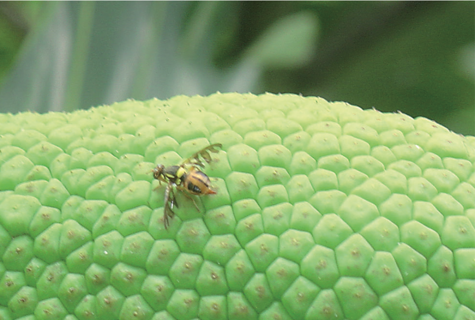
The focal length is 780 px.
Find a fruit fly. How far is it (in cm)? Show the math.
Pixel: (184, 179)
Edges: (163, 224), (216, 143)
Span in pixels = √((216 − 163)² + (224 − 143)²) = 97 px
Real span ≈ 1.1 cm
Distance from the camera = focal length × real span / span in pixels = 780 × 1.1 / 97 = 8.8 cm
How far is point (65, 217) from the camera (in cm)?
9.0
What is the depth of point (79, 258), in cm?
8.8
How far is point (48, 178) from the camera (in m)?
0.093
